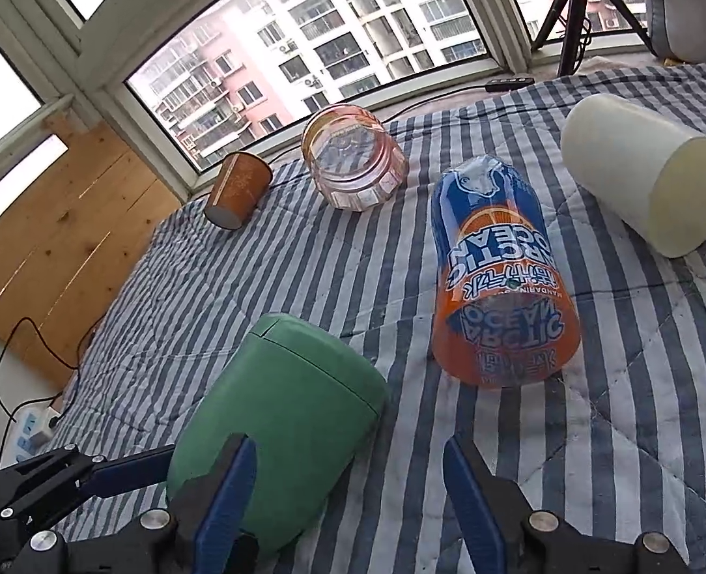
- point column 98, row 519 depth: 25 centimeters
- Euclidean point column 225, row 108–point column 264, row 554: 77 centimeters
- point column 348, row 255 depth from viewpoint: 33 centimeters
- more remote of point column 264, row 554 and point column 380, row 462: point column 380, row 462
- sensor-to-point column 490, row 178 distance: 20 centimeters
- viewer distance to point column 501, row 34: 45 centimeters
